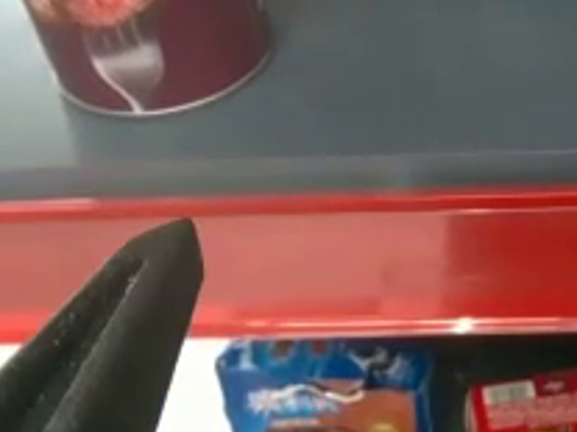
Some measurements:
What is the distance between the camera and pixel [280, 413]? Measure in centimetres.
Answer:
Around 56.4 cm
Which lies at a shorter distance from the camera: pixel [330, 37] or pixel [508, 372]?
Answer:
Pixel [330, 37]
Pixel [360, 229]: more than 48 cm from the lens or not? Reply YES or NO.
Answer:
NO
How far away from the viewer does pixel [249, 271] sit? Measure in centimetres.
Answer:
Around 24.8 cm
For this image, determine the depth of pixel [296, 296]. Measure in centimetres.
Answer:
Around 24.9 cm
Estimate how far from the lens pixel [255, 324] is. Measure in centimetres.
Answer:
Around 25.5 cm
